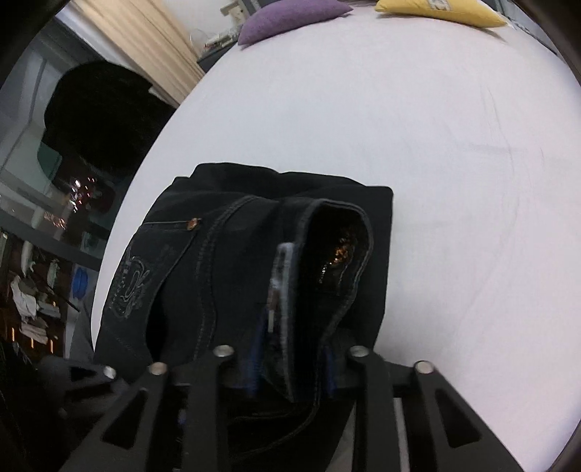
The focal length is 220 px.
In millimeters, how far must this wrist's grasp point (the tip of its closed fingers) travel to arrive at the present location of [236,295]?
35

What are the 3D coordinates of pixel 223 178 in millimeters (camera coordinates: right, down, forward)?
(-67, -71, 206)

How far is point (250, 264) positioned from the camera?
0.435ft

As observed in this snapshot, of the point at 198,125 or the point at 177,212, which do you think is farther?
the point at 198,125

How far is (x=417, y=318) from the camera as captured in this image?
0.11 m

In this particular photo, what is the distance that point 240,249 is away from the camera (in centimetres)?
13.7

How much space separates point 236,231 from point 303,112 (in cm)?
18.0

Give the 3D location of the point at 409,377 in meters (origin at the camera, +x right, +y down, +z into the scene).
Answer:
(0.045, 0.049, 0.066)

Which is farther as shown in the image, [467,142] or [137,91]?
[137,91]

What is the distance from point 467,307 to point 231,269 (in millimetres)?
151

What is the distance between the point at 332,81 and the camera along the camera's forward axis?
0.767 feet

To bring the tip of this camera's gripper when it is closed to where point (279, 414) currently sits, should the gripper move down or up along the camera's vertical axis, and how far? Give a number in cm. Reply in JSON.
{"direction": "down", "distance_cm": 5.4}

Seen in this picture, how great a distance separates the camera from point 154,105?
876 mm

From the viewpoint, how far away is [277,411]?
0.10m

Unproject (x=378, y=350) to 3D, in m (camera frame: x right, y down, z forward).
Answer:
(0.052, 0.060, 0.115)

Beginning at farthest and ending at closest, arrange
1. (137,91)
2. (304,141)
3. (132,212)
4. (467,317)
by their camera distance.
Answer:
(137,91) > (132,212) > (304,141) > (467,317)

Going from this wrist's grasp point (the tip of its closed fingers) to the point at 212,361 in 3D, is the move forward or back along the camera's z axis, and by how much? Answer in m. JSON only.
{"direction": "back", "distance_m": 0.062}

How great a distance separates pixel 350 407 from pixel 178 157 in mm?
389

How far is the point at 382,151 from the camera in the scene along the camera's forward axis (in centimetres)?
16.6

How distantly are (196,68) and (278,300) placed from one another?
1.99 meters

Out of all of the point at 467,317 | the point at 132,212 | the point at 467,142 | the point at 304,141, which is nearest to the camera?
the point at 467,317

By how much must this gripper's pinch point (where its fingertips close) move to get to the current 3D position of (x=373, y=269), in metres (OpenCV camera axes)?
(0.049, -0.024, 0.001)

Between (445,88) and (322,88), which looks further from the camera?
(322,88)

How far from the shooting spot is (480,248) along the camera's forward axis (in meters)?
0.11

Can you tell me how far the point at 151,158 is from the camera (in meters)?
0.38

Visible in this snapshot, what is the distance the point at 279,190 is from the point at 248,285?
0.297 feet

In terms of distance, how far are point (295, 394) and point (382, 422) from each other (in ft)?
0.18
